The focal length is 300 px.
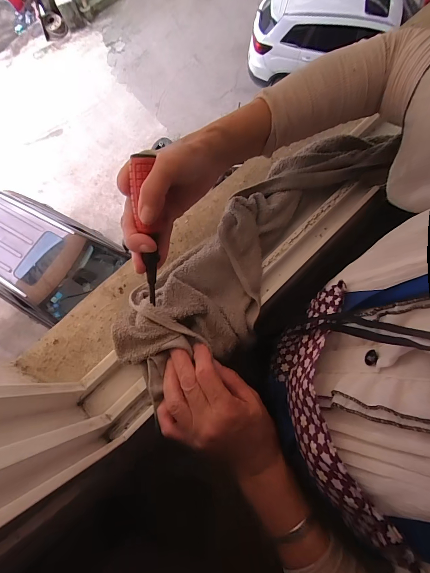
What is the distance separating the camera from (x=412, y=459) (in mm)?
186

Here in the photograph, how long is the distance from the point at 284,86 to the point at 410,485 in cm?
34.1

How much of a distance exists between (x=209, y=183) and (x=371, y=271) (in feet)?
0.59

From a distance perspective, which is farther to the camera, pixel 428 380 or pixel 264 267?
pixel 264 267

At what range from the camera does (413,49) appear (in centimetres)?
27.4

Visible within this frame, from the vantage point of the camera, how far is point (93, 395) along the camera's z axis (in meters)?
0.34

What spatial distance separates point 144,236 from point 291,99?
195mm

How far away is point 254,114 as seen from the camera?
0.30 m

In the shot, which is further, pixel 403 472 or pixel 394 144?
pixel 394 144

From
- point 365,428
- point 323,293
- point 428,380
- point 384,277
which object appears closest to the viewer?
point 428,380

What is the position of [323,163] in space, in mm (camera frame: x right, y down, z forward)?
(129, -147, 362)

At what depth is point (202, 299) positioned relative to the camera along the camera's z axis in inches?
12.68

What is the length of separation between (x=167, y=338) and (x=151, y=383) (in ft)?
0.15

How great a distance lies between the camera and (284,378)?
37.4cm

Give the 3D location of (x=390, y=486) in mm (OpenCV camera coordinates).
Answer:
(112, 128, 194)

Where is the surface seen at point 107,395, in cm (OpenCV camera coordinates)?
(-12.2, 12.3, 34.2)

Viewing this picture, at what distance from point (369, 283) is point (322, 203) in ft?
0.55

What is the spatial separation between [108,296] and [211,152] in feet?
0.72

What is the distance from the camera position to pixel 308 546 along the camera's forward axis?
0.27 m

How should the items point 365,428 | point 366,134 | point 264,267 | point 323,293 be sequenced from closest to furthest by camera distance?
point 365,428, point 323,293, point 264,267, point 366,134

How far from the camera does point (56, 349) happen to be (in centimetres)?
37.1

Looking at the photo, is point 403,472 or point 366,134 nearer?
point 403,472

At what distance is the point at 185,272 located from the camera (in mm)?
343
